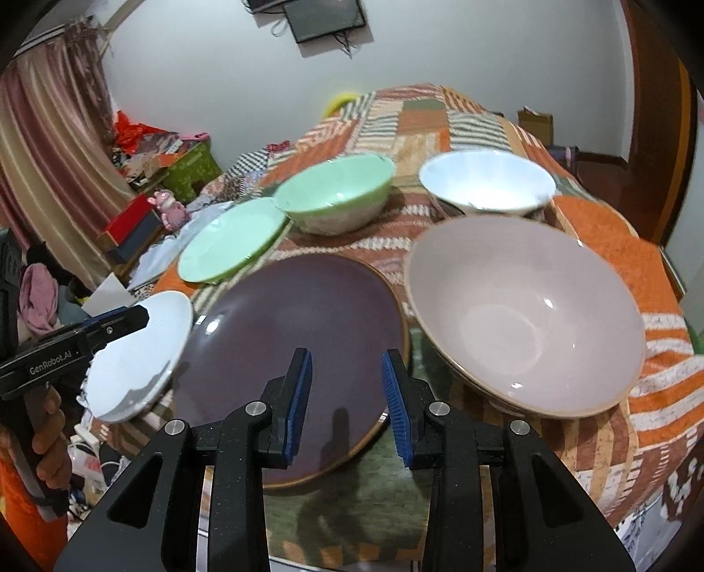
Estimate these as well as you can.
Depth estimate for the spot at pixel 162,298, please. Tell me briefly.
It's roughly 12.1 inches from the lens.

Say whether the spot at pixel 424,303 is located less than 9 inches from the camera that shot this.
Yep

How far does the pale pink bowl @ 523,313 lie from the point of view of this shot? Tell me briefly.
It's roughly 6.4 inches from the lens.

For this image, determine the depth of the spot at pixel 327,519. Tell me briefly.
Around 4.0 inches.

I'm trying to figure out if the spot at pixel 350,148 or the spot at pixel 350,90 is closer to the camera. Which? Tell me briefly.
Going with the spot at pixel 350,148.

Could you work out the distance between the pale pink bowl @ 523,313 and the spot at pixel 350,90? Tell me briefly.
I'd say 64.0 inches.

